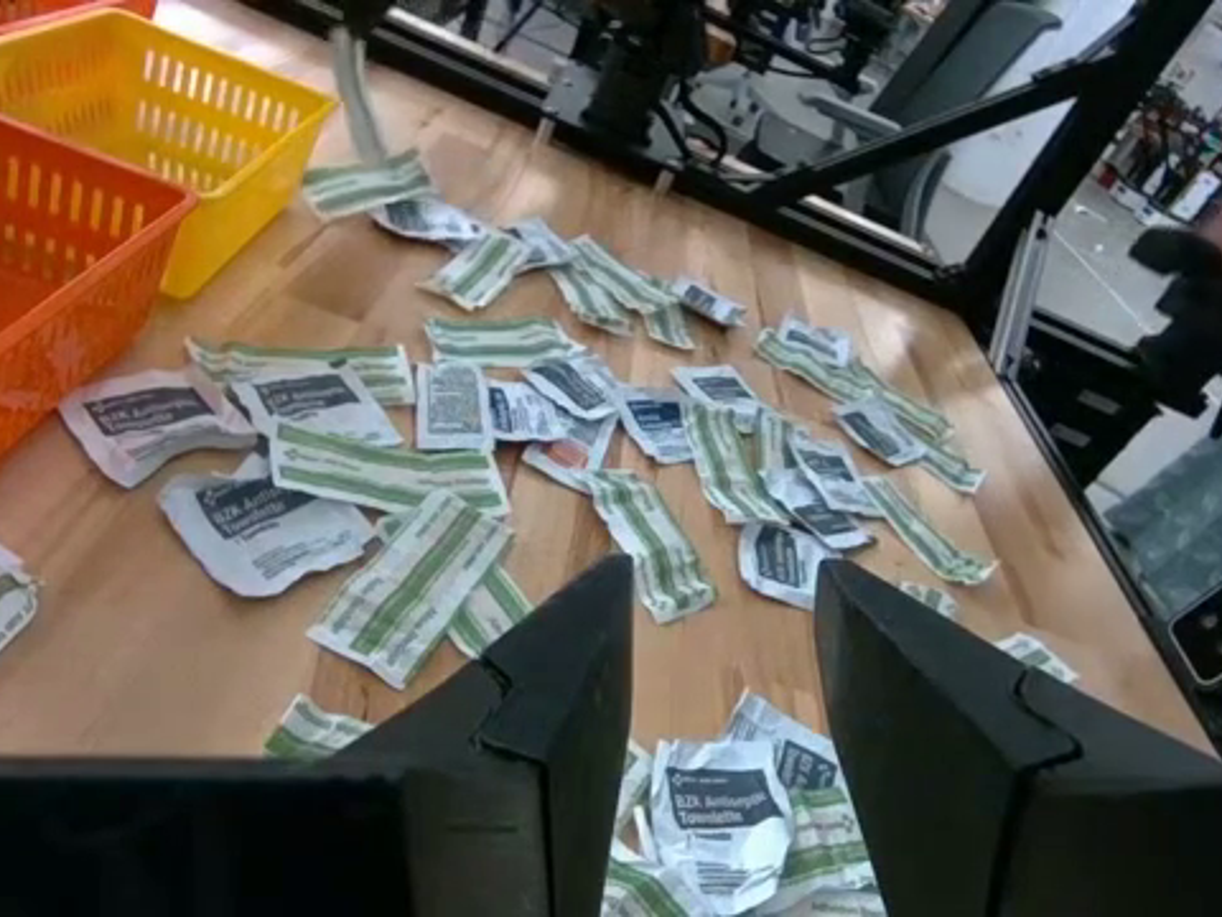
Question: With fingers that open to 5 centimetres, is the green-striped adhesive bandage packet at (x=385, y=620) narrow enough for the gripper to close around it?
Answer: Yes.

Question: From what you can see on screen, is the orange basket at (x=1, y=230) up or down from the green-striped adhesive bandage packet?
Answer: Up.

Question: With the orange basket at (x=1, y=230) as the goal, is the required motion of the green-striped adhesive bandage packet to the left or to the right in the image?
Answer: Left.

